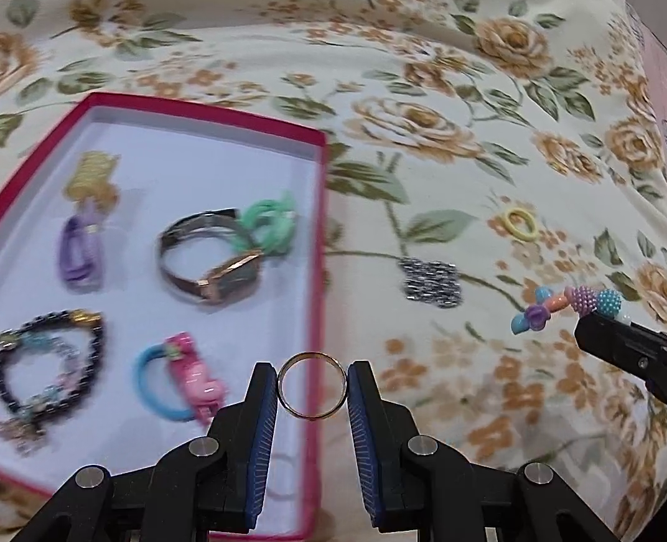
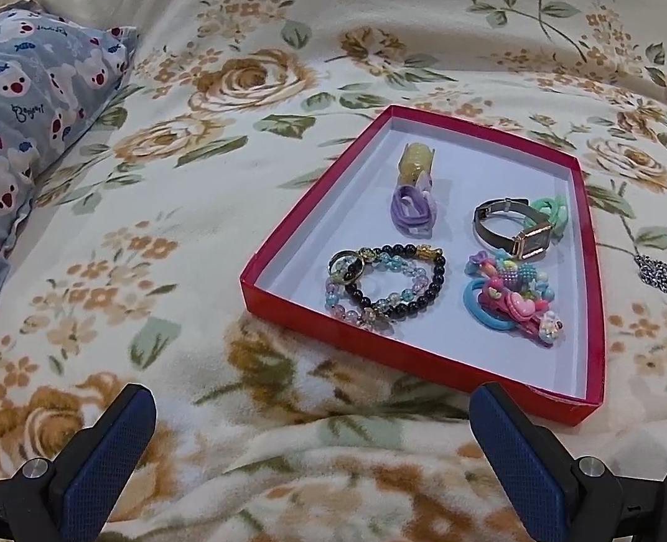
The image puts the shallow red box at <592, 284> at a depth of 22.4 centimeters.
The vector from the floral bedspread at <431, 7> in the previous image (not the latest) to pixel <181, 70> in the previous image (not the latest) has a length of 42.7 centimeters.
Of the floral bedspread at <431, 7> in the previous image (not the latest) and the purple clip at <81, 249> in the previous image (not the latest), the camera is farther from the floral bedspread.
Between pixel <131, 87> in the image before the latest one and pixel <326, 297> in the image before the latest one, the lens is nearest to pixel <326, 297> in the image before the latest one.
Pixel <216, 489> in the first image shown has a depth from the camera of 7.0 centimeters.
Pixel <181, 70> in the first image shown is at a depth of 36.3 centimeters.
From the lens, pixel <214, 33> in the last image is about 49.9 centimeters away.
